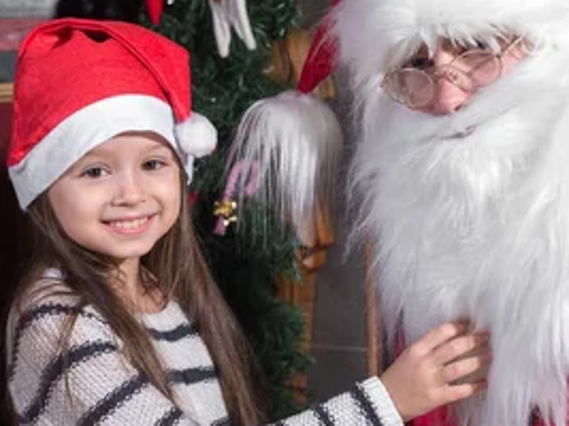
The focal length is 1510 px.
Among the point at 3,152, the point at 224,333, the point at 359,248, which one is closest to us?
the point at 224,333

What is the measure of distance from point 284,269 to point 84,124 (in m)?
1.10

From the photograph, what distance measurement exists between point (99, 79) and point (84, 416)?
1.20ft

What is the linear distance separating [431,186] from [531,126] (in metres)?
0.12

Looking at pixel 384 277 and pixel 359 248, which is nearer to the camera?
pixel 384 277

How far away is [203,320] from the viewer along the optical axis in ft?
5.81

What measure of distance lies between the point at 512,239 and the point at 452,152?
0.35ft

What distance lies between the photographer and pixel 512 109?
4.85 feet

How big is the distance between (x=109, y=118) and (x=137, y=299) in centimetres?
23

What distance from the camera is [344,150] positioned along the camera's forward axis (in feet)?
5.98

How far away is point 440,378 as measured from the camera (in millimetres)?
1507

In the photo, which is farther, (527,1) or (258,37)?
(258,37)

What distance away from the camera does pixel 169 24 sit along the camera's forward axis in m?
2.76

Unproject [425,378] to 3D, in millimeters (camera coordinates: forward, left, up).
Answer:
(1505, -139, -164)

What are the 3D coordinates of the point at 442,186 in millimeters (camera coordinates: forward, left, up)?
(1505, -155, 26)

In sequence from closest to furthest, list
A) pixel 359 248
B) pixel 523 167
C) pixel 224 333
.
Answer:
pixel 523 167 < pixel 224 333 < pixel 359 248

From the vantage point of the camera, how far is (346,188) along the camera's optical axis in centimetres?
177

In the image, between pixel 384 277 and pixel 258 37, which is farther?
pixel 258 37

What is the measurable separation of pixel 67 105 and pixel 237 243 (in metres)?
1.05

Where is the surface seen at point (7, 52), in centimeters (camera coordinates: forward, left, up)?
(321, 59, 34)

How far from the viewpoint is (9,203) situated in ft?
10.7

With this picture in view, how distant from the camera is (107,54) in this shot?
1.68 meters

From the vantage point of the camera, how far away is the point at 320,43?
1.73m
